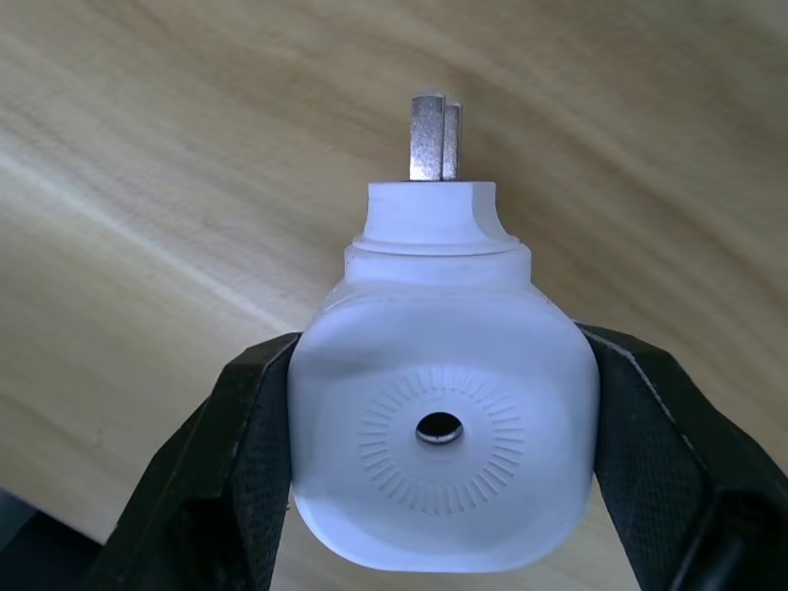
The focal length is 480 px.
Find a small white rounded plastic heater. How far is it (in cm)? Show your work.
Pixel: (445, 394)
Endpoints: (304, 334), (581, 334)
Apparent size = 581 - 304 = 277 px
Real size ~ 4.8 cm
Distance = focal length * real size / apparent size = 480 * 4.8 / 277 = 8.3 cm
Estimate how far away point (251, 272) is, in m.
0.124
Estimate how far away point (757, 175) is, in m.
0.103
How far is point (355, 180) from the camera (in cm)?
11.3
